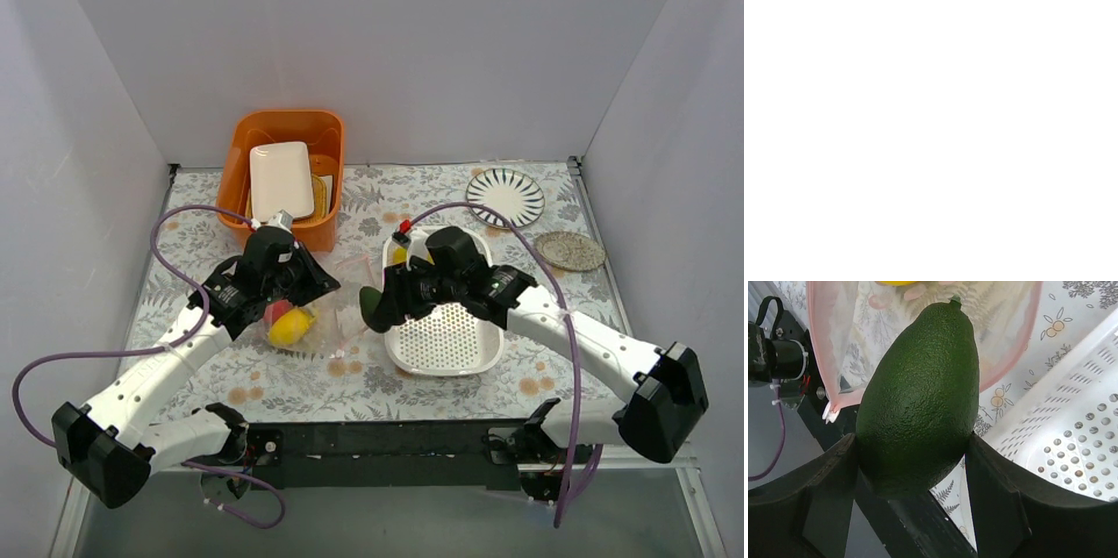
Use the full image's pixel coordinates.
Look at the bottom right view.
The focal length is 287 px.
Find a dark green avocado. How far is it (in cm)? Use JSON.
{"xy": [919, 400], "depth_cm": 11.5}
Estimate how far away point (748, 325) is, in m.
0.368
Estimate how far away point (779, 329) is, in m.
0.497
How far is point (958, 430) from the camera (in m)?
0.123
